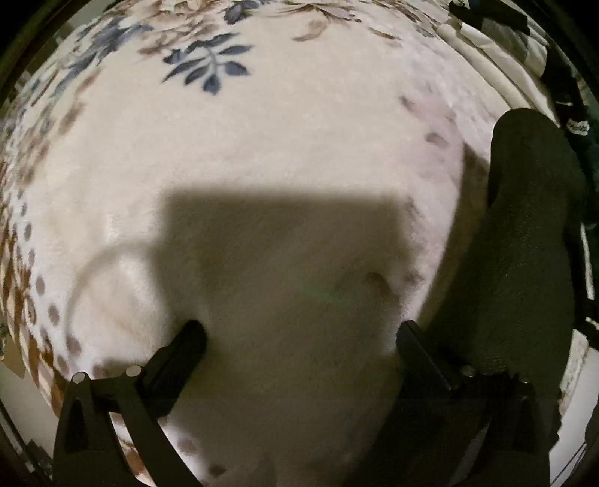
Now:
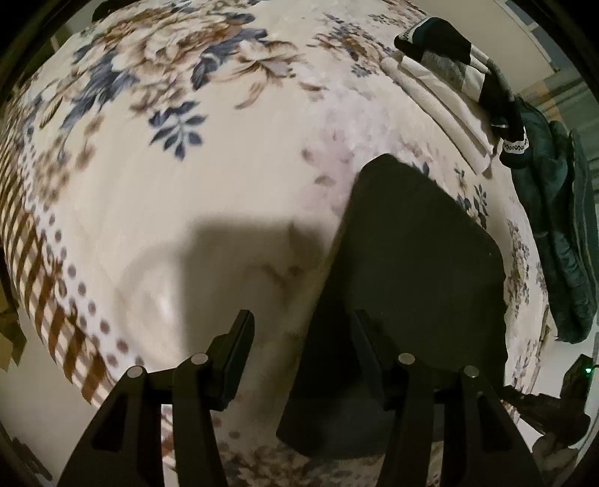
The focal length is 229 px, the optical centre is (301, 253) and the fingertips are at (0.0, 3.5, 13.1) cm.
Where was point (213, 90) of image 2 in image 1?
[258, 22]
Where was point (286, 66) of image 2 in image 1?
[345, 12]
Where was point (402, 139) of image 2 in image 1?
[486, 108]
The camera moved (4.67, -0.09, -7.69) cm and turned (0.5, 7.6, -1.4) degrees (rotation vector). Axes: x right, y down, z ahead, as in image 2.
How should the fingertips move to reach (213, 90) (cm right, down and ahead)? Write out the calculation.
In image 1: (258, 22)
Lens distortion: too large to triangulate
Estimated depth ~ 16.8 cm
Right of the camera ~ -8.5 cm
Down from the camera ~ -15.8 cm
From the fingertips = (right, down, depth) - fingertips = (-8.5, -15.8, 16.8) - (0.0, 3.5, 13.1) = (-8.5, -19.3, 3.7) cm
If I closed now, would that point be between the fingertips? no
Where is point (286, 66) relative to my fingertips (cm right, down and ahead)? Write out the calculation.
In image 1: (345, 12)
Lens distortion: too large to triangulate
Estimated depth ~ 19.7 cm
Right of the camera ~ -1.7 cm
Down from the camera ~ -21.4 cm
From the fingertips = (right, down, depth) - fingertips = (-1.7, -21.4, 19.7) - (0.0, 3.5, 13.1) = (-1.7, -24.9, 6.6) cm
If I closed now, would that point be between the fingertips? no
